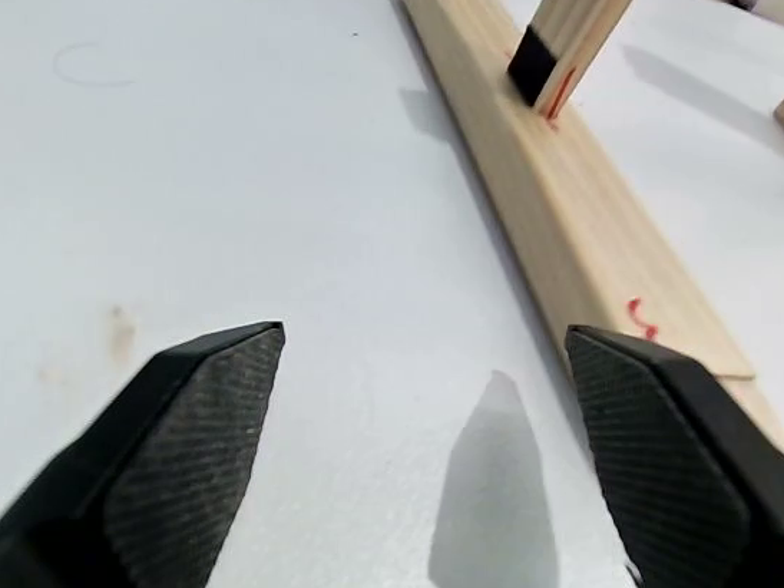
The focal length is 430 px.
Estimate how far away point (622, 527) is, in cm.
7.3
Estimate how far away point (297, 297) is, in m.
0.109
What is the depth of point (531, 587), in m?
0.084
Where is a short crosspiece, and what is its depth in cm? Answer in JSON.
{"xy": [586, 0], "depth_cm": 11.9}
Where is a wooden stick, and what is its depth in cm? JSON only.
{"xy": [598, 266], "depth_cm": 11.0}
